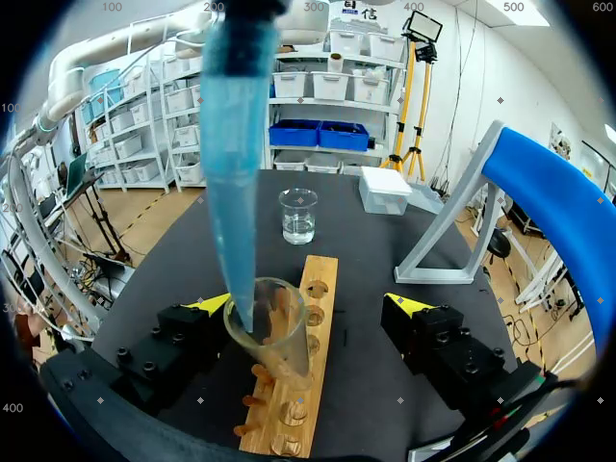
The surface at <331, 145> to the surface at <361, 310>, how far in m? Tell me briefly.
Close to 1.56 m.

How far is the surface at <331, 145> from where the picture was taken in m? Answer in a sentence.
It's roughly 1.61 m from the lens.

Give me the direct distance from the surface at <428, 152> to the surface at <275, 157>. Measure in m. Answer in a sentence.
My estimate is 1.75 m.

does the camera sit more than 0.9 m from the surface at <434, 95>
Yes

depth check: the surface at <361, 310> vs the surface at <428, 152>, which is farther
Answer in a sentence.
That would be the surface at <428, 152>.

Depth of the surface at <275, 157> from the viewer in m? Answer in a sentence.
Its depth is about 1.98 m.

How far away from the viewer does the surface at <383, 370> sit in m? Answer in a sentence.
It's roughly 0.19 m from the lens.

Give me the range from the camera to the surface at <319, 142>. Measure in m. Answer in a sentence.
It's 1.60 m away.

